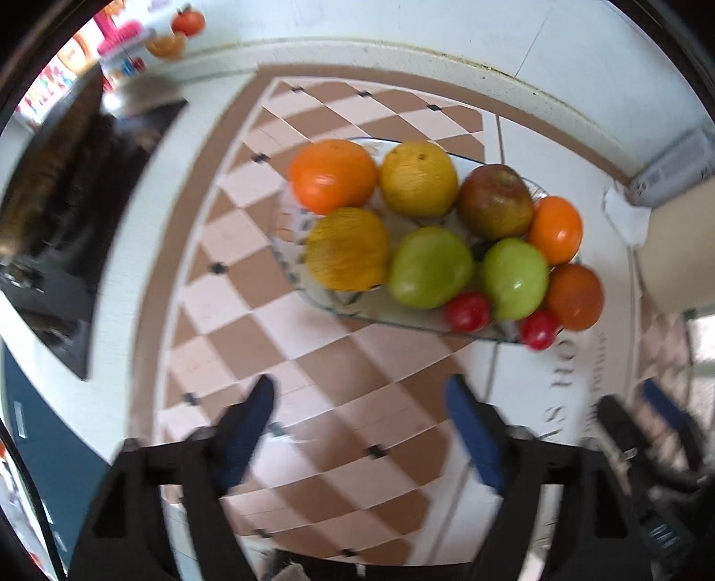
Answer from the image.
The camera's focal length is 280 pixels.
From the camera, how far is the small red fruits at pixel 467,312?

16.9 cm.

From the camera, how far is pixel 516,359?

20.7 cm.

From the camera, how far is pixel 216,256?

21.6 cm.

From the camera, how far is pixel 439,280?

16.4 cm.

